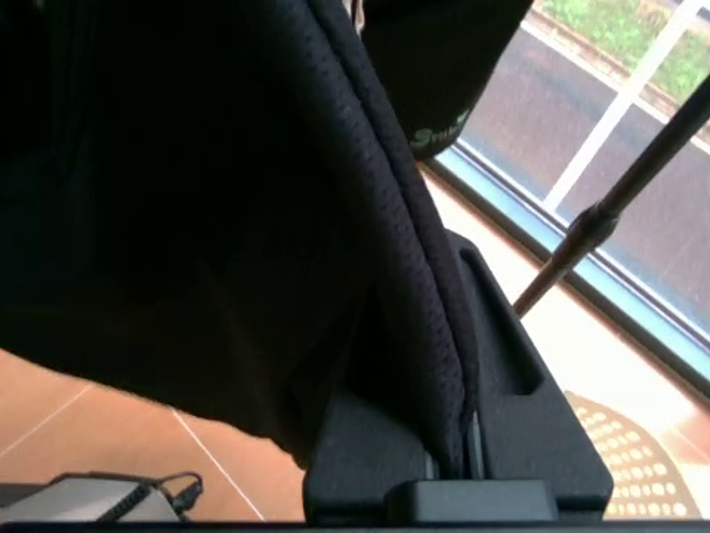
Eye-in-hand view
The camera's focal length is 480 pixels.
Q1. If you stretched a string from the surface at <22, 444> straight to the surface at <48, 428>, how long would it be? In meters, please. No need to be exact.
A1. About 0.05 meters

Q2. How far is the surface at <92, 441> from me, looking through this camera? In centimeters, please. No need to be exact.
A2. About 101 centimeters

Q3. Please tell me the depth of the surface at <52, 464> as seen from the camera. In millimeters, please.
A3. About 980 millimeters

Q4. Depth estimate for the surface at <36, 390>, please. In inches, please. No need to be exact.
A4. About 41 inches

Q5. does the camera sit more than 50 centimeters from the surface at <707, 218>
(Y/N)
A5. Y

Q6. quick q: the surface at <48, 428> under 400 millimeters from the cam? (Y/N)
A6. N

